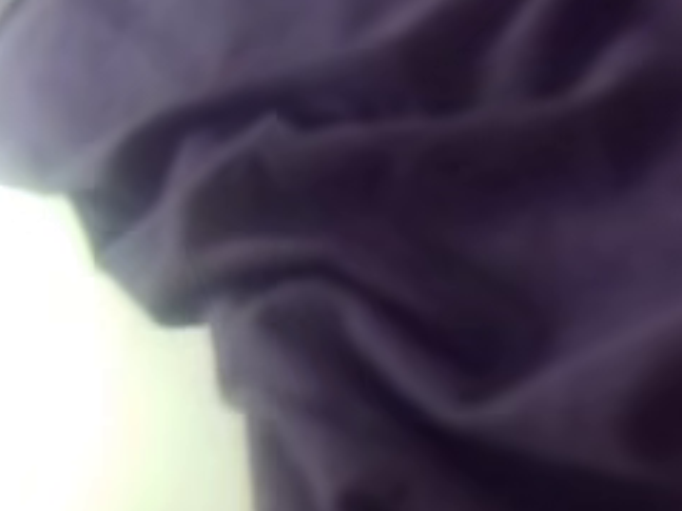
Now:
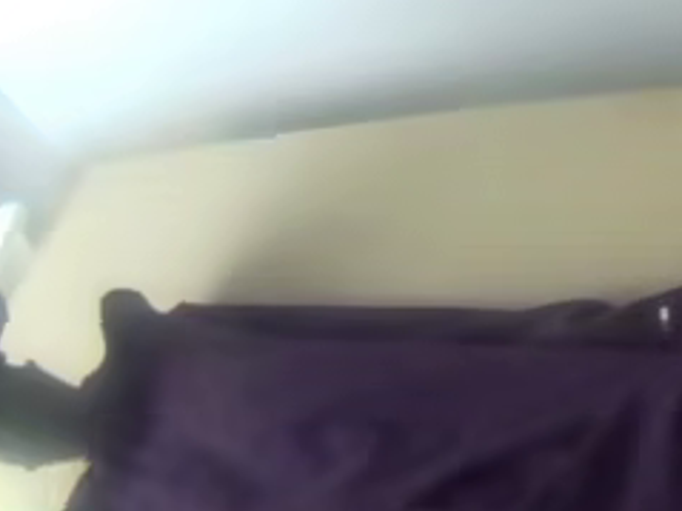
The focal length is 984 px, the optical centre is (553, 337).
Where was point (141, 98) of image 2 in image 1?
out of view
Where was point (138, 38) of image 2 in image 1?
out of view
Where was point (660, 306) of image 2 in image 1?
out of view
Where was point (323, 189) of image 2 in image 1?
out of view
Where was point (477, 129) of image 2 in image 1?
out of view
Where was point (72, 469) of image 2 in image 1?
out of view
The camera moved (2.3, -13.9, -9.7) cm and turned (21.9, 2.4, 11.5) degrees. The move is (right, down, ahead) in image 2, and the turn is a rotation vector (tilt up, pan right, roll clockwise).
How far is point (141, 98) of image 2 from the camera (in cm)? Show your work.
In image 1: out of view, so can't triangulate
Estimated depth ≈ 96.8 cm
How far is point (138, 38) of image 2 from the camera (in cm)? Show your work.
In image 1: out of view, so can't triangulate
Estimated depth ≈ 86.5 cm
